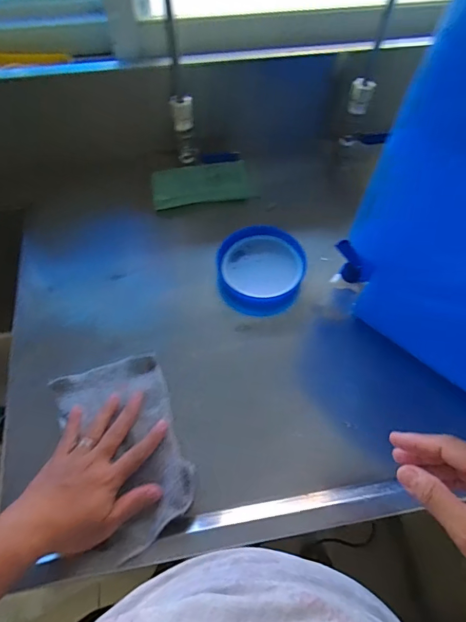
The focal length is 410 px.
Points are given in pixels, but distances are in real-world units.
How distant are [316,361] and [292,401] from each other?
0.07 meters

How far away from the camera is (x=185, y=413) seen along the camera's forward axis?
0.50m

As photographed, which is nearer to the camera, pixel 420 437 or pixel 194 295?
pixel 420 437

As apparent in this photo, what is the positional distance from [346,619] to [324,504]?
0.16 meters

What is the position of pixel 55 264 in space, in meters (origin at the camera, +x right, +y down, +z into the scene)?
(-0.252, -0.065, 0.582)

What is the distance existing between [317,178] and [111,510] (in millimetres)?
661

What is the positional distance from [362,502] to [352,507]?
11mm

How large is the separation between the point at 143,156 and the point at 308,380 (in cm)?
50.9

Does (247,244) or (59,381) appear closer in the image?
(59,381)

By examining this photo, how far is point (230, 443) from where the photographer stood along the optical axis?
51.5cm

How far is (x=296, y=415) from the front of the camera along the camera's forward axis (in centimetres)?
55.6

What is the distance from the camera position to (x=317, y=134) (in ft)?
2.46

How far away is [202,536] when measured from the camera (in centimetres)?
42.8

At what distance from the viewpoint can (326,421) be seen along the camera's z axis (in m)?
0.56

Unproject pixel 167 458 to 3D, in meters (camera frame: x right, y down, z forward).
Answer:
(-0.072, 0.163, 0.453)

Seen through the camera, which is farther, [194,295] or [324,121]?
[324,121]

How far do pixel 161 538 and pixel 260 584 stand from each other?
0.525 ft

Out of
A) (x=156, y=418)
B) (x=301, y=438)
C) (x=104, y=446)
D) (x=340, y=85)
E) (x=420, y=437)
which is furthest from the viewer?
(x=340, y=85)

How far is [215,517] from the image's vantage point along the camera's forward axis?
0.45m

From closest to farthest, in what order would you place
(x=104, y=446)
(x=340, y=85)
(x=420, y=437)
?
(x=420, y=437) < (x=104, y=446) < (x=340, y=85)

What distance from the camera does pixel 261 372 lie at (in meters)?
0.56

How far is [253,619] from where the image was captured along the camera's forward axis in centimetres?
26.9

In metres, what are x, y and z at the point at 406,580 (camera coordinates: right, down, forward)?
(0.473, 0.734, 1.121)
